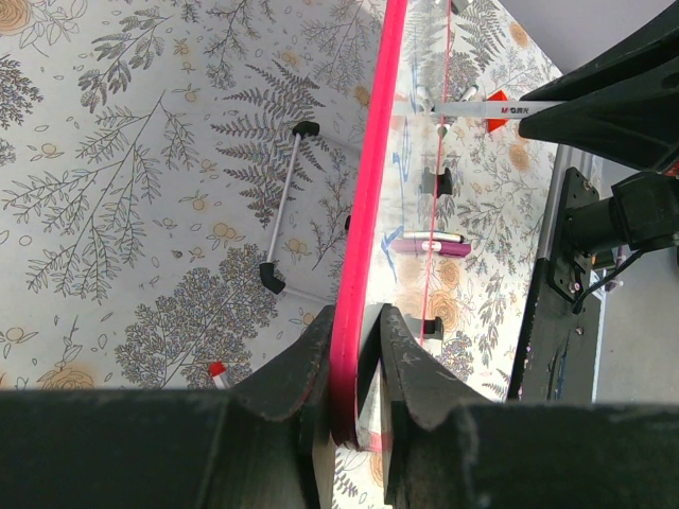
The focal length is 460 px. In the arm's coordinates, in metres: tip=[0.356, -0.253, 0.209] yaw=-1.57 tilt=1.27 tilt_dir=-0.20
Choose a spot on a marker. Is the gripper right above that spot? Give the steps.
Marker: at (216, 368)
Spot straight below the gripper: (202, 369)
Gap right in the picture ~ 0.008 m
Gap up in the picture ~ 0.000 m
Picture right, in the arm's axes = (cos(yaw), sin(yaw)) = (cos(-1.57), sin(-1.57)) = (0.001, -1.000)
Picture up, in the arm's axes = (-sin(yaw), cos(yaw)) = (1.000, 0.001)
Move = gap right * picture right + gap up * picture up = 0.008 * (0.001, -1.000) + 0.000 * (1.000, 0.001) = (0.000, -0.008) m
Target = tip + move = (0.356, -0.253) + (0.000, -0.008) = (0.356, -0.261) m
Length of the move = sqrt(0.000**2 + (-0.008)**2) = 0.008 m
Lined up (within 0.02 m)? 0.008 < 0.02, so yes
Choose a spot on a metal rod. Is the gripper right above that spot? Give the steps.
Metal rod: at (297, 142)
Spot straight below the gripper: (202, 369)
Gap right in the picture ~ 0.056 m
Gap up in the picture ~ 0.194 m
Picture right, in the arm's axes = (cos(yaw), sin(yaw)) = (cos(-1.57), sin(-1.57)) = (0.001, -1.000)
Picture up, in the arm's axes = (-sin(yaw), cos(yaw)) = (1.000, 0.001)
Move = gap right * picture right + gap up * picture up = 0.056 * (0.001, -1.000) + 0.194 * (1.000, 0.001) = (0.194, -0.056) m
Target = tip + move = (0.356, -0.253) + (0.194, -0.056) = (0.550, -0.309) m
Length of the move = sqrt(0.194**2 + (-0.056)**2) = 0.202 m
Lined up (within 0.02 m)? 0.202 >= 0.02, so no
